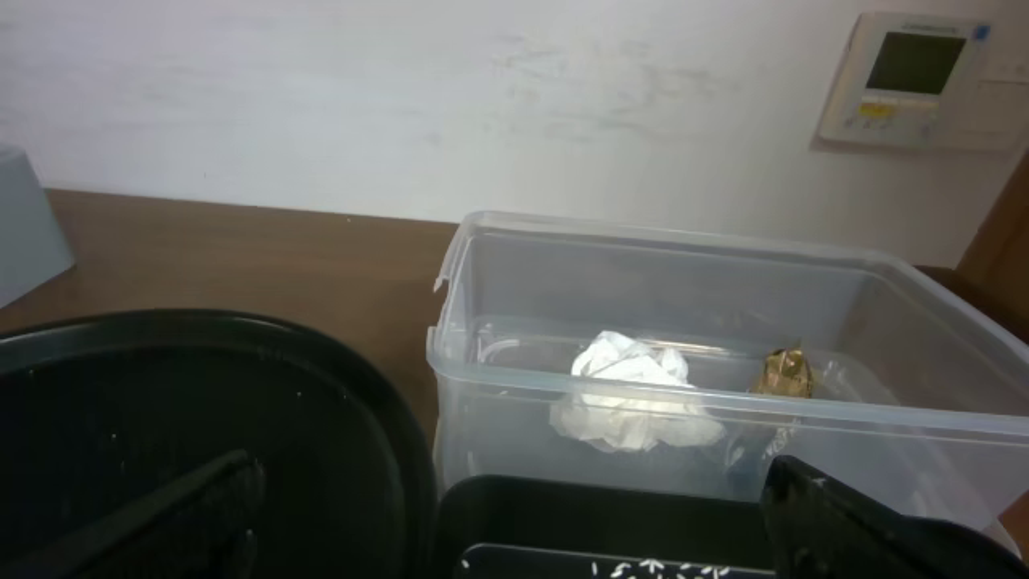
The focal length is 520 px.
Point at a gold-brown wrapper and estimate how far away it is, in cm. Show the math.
Position in the image: (788, 377)
Edges: (764, 369), (812, 374)
Size in pixels = √((812 − 764)² + (374 − 369)²) = 48 px
True size ≈ 3.3 cm
Distance from the camera = focal length × true size / size in pixels = 520 × 3.3 / 48 = 35.8 cm
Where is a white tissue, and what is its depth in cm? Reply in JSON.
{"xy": [608, 420], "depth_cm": 23.2}
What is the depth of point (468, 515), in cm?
25.4
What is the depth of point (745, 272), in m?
0.39
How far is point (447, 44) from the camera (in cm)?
52.9
